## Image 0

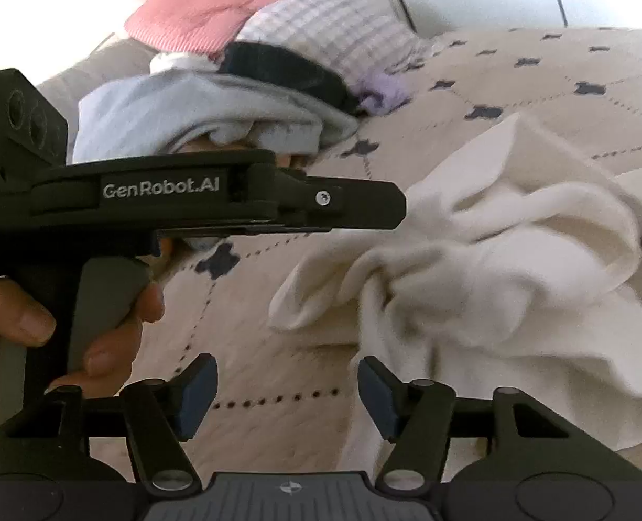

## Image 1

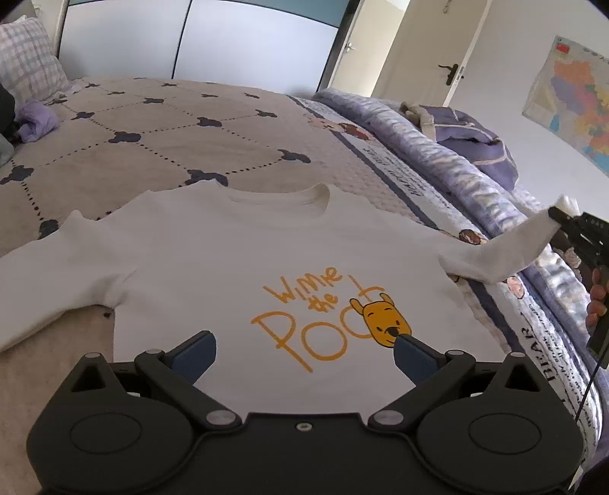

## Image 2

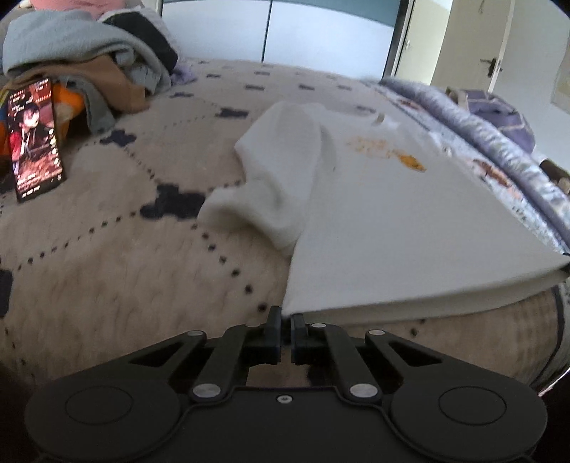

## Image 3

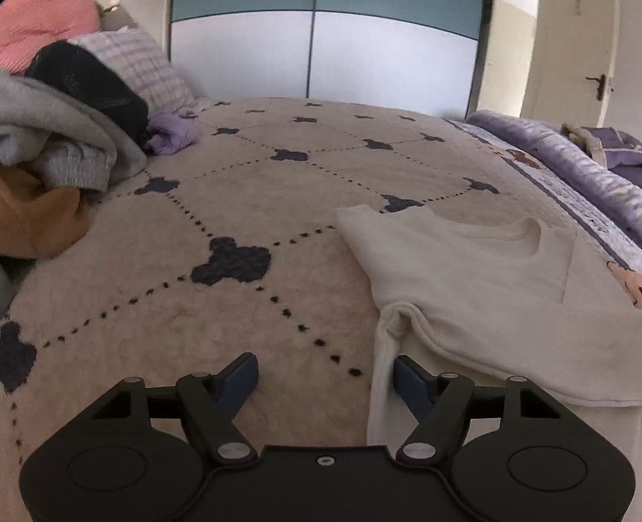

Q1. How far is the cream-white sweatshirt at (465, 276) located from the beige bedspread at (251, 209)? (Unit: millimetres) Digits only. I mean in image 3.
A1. 214

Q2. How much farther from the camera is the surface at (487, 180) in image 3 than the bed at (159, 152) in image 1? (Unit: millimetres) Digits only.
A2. 127

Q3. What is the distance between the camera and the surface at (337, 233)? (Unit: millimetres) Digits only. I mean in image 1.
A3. 321

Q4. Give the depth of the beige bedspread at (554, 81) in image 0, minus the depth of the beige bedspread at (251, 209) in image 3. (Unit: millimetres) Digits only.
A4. 234

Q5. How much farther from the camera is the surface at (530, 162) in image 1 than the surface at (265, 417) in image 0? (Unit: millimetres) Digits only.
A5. 1004

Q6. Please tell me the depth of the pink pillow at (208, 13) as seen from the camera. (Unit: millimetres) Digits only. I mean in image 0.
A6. 800

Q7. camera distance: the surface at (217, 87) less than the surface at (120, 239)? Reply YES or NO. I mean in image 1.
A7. NO

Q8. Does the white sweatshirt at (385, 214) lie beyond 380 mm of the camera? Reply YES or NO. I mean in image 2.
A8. NO

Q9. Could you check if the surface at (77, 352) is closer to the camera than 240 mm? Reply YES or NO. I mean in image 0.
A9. YES

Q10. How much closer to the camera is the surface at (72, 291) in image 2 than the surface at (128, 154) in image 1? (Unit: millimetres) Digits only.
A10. 202

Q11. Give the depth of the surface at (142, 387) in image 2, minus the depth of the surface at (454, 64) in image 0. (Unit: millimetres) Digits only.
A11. -777

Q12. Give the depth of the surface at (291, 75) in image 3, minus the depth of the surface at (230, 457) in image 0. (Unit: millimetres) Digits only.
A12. 1204

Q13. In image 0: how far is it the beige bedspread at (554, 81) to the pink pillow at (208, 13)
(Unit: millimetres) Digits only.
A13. 784

